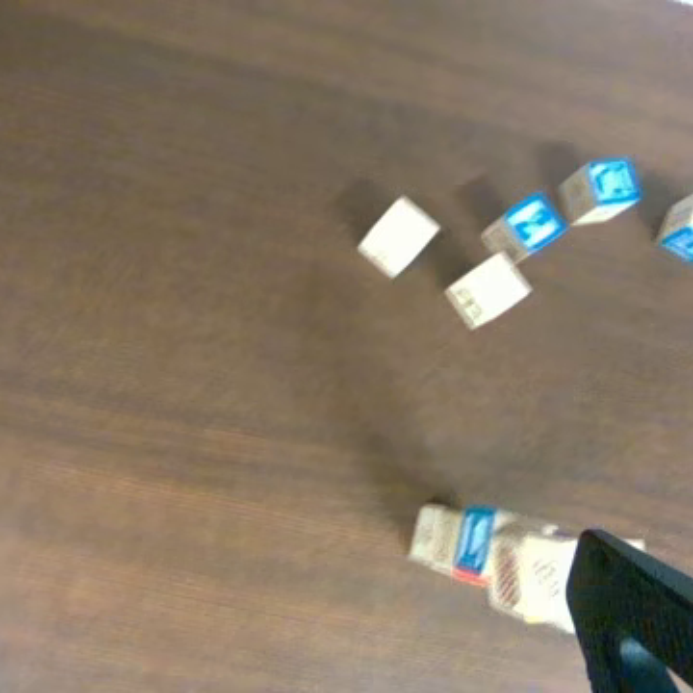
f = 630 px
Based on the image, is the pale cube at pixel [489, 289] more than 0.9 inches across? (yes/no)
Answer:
Yes.
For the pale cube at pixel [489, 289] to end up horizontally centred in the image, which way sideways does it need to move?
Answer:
Left.
